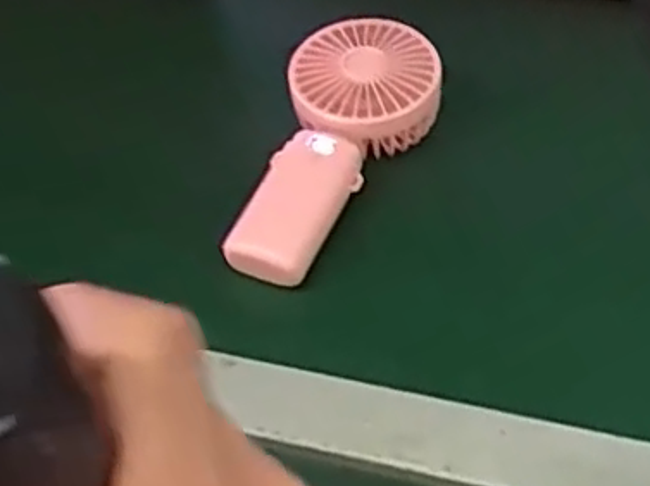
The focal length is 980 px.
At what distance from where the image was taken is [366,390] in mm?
468

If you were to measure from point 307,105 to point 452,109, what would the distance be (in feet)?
0.281

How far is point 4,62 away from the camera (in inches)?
35.95

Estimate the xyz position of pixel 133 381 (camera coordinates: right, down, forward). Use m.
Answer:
(-0.033, 0.024, 0.175)

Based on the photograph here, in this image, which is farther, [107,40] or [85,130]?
[85,130]

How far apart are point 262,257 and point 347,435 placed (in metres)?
0.109

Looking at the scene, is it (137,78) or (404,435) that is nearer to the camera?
(404,435)

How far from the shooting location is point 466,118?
0.578m

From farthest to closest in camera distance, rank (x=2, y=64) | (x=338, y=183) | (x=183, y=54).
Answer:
(x=2, y=64), (x=183, y=54), (x=338, y=183)

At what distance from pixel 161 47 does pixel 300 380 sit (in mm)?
461

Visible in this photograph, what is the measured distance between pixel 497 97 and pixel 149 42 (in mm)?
390

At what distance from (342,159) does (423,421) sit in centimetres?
16.4

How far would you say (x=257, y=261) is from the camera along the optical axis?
0.517 meters

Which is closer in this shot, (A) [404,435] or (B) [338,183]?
(A) [404,435]

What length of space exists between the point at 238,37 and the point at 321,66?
0.230 m

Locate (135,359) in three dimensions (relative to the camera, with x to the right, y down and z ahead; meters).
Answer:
(-0.033, 0.021, 0.177)

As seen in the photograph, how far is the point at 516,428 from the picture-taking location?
1.482ft

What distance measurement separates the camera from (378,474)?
44.4cm

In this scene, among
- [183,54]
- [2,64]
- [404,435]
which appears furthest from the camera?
[2,64]

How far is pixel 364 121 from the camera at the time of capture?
0.559 metres

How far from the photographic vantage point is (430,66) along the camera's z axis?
0.570 meters

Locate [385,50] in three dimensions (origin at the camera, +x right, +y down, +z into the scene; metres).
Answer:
(0.036, -0.114, 0.582)

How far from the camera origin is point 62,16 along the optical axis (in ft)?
2.839
